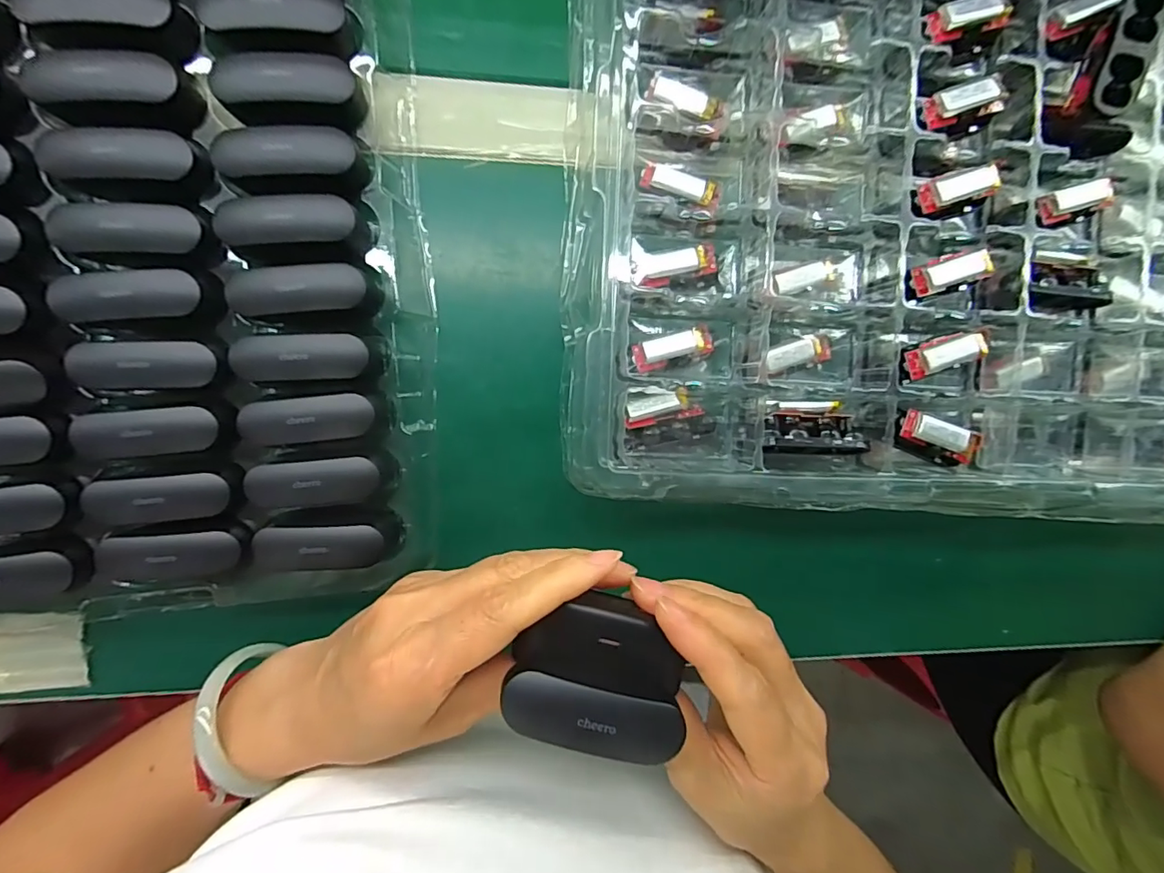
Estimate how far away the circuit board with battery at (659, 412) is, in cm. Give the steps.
Edges: (624, 423), (702, 409)
Real span ≈ 4.4 cm
Span in pixels = √((702 - 624)² + (423 - 409)²) = 79 px
Focal length ≈ 510 px
Distance = focal length · real span / span in pixels = 510 · 4.4 / 79 = 28.4 cm
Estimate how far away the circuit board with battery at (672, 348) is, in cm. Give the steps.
Edges: (632, 360), (712, 337)
Real span ≈ 4.5 cm
Span in pixels = √((712 - 632)² + (360 - 337)²) = 83 px
Distance = focal length · real span / span in pixels = 510 · 4.5 / 83 = 27.7 cm
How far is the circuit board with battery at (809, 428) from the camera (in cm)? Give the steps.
Edges: (762, 440), (868, 440)
Real span ≈ 5.7 cm
Span in pixels = 868 - 762 = 106 px
Distance = focal length · real span / span in pixels = 510 · 5.7 / 106 = 27.4 cm
